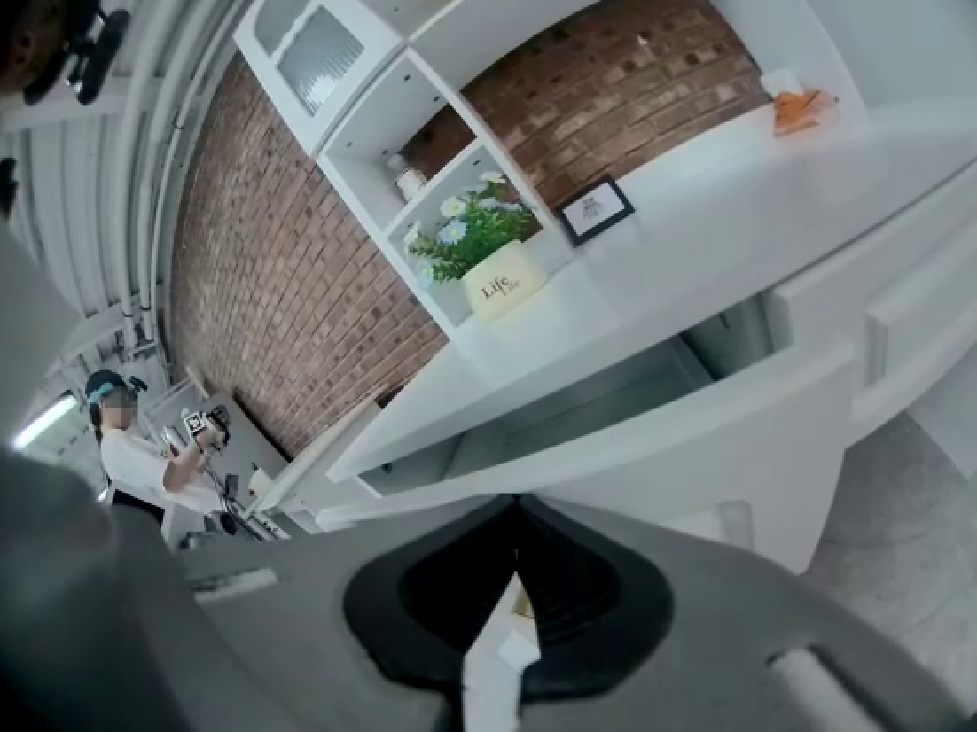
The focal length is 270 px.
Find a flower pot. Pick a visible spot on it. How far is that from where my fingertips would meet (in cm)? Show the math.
Where the fingertips would meet: pixel (502, 486), depth ≈ 10.7 cm
Flower pot: pixel (509, 273), depth ≈ 34.8 cm
Ahead = object depth − fingertip depth = 34.8 − 10.7 = 24.1 cm
Right of the fingertips ≈ -0.5 cm
Down from the fingertips ≈ -16.9 cm
Straight-line distance = √(ahead² + right² + down²) = √(24.1² + (-0.5)² + (-16.9)²) = 29.4 cm
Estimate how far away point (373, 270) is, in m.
0.844
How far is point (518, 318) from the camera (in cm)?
28.2
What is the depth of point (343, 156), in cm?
44.1
